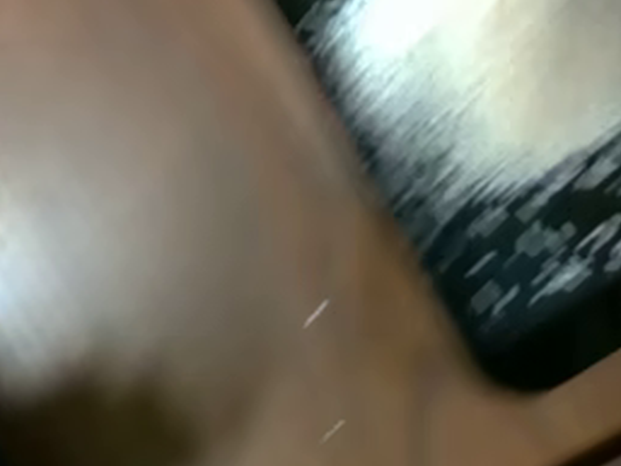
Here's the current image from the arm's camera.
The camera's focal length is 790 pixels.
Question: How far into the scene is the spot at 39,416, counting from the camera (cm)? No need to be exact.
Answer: around 31 cm

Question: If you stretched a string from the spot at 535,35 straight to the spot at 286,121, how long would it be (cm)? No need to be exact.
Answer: around 10 cm

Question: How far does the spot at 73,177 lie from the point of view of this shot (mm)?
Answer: around 304 mm

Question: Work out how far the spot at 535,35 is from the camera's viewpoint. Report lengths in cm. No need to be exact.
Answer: around 31 cm

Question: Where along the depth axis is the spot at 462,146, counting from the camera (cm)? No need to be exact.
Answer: around 32 cm

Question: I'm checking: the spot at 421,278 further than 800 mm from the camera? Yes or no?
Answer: no

